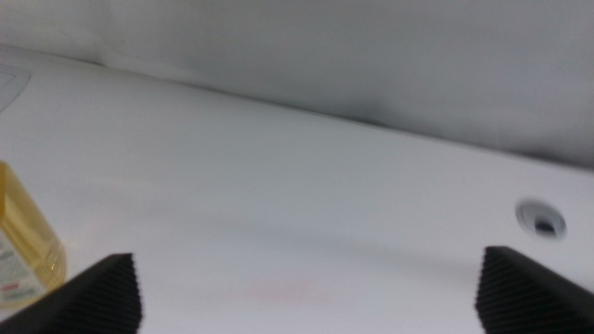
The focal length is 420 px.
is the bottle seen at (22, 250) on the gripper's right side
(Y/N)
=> N.
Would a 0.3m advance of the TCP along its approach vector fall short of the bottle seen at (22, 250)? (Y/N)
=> N.
